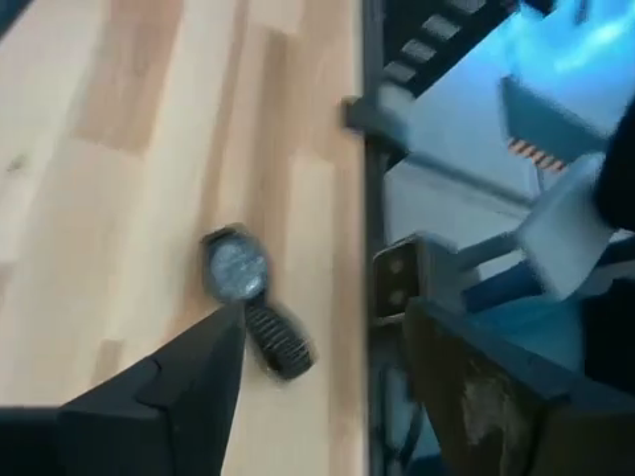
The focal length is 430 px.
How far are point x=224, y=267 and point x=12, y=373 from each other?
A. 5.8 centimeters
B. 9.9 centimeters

B

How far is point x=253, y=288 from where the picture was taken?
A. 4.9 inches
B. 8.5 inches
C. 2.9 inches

B

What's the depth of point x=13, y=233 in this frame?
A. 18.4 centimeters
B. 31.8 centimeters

A

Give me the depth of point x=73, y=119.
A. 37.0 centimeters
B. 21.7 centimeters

B

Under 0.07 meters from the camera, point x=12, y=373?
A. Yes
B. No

B

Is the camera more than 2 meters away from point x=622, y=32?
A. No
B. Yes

B

